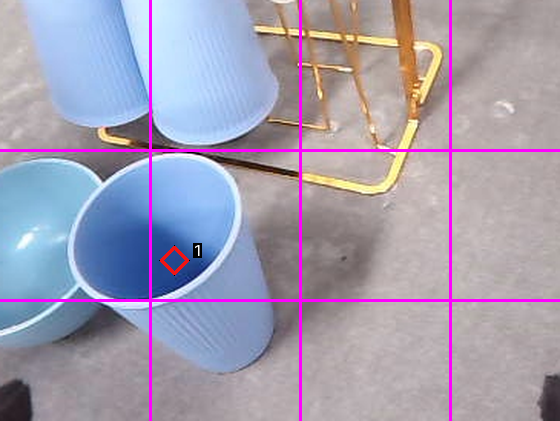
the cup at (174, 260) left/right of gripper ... left
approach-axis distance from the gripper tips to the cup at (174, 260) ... 23.8 cm
